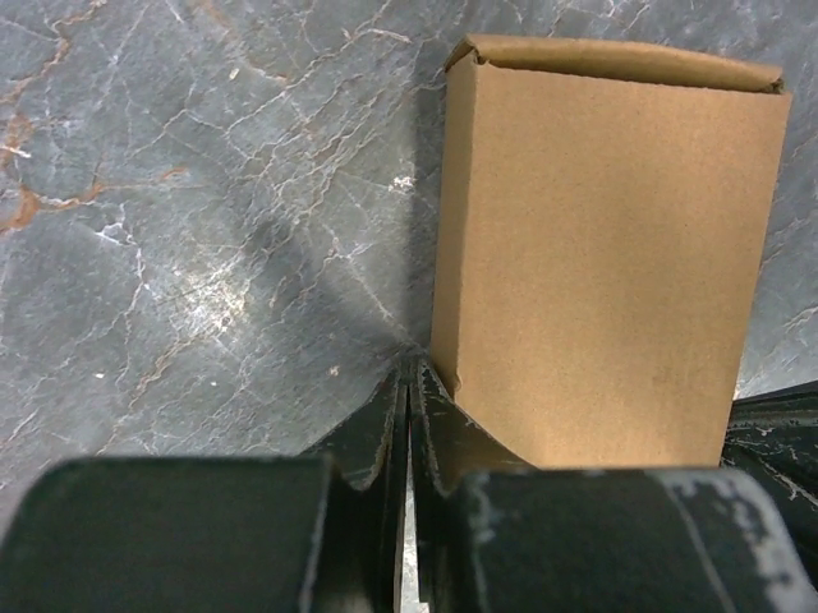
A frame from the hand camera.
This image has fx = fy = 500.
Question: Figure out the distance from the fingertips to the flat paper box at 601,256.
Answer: ~2.5 inches.

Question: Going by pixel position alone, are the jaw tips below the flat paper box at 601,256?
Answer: Yes.

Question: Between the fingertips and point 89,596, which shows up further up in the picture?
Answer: The fingertips.

